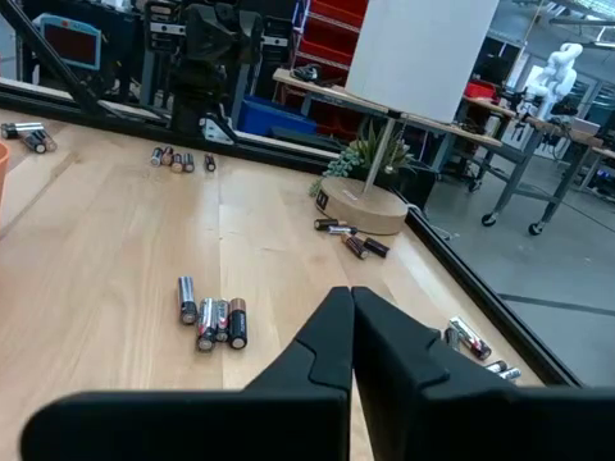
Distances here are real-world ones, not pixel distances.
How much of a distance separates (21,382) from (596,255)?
4.24m

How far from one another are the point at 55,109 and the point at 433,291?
0.62m

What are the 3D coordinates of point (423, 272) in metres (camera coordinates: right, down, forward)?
(0.146, 0.052, 0.523)

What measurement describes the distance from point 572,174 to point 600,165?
5.627 feet

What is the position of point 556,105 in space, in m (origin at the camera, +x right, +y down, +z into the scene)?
(1.927, -0.967, 3.189)

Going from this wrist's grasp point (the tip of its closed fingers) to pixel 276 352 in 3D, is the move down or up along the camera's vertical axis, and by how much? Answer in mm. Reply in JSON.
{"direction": "down", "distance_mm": 76}

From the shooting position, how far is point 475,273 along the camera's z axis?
52.0 centimetres

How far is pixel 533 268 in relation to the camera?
2878mm

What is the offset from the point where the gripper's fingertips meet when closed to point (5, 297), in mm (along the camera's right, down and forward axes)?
(-225, 29, 184)

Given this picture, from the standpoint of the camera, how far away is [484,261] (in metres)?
2.73

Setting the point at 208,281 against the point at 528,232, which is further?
the point at 528,232

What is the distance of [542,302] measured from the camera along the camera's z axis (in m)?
2.43

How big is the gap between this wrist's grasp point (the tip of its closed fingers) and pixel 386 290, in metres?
0.36

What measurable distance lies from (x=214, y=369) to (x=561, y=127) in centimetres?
344.1

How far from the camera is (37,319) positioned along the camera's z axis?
11.15 inches

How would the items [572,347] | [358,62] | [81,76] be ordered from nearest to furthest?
[358,62] → [81,76] → [572,347]

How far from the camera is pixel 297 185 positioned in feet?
2.25

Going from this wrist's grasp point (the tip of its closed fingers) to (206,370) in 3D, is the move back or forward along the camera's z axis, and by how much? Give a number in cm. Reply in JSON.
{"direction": "forward", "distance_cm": 17.7}

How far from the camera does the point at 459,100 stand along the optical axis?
52.3cm

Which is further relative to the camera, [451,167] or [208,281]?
[451,167]

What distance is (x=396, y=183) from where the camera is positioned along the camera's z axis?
71.6 cm

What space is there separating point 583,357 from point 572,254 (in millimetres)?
1664

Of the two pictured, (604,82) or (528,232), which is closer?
(528,232)

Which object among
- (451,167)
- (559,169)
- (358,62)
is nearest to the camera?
(358,62)

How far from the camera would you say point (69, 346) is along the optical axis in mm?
271

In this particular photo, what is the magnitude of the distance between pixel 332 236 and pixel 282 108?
2.66 m

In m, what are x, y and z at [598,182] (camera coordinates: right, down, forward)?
(3.296, -0.544, 4.655)
